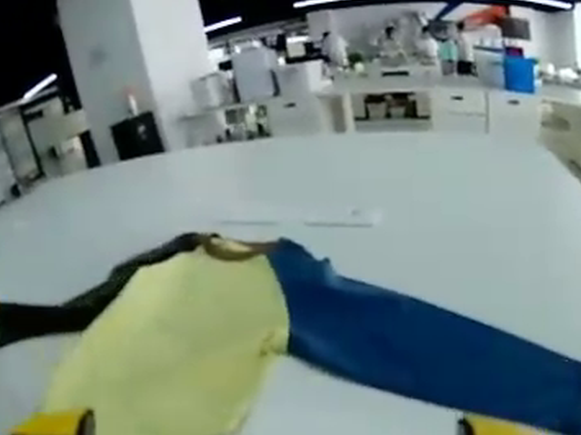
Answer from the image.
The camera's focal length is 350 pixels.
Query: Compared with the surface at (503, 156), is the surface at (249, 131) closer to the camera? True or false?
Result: False.
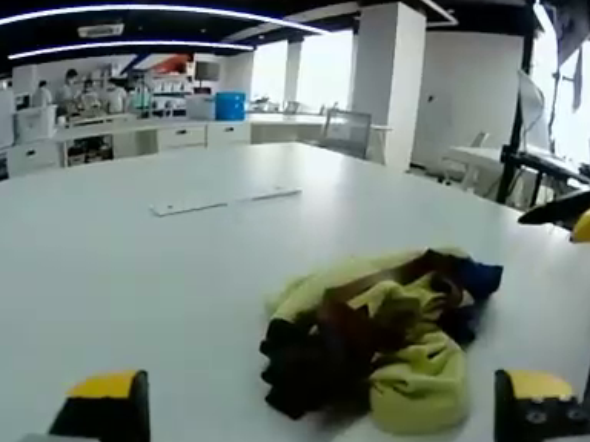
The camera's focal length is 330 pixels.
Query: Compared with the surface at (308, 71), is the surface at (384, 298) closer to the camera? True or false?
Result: True.
